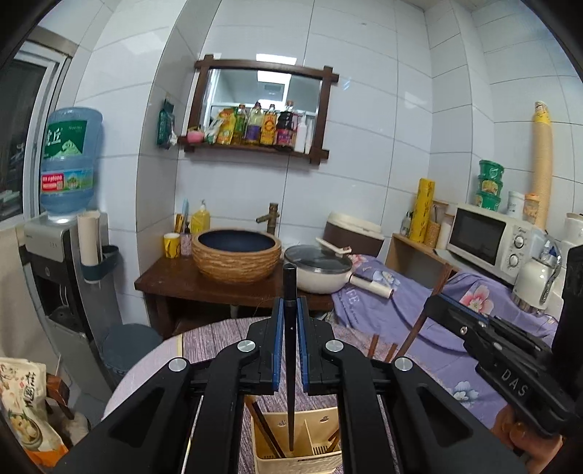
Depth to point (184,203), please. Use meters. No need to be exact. Approximately 1.09 meters
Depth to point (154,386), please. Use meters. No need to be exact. Approximately 0.05 meters
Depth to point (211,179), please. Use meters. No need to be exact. Approximately 1.09 meters
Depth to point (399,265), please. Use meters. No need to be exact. Approximately 1.32 meters
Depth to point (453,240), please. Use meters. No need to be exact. Approximately 0.89 meters
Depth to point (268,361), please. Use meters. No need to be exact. Approximately 0.07 meters
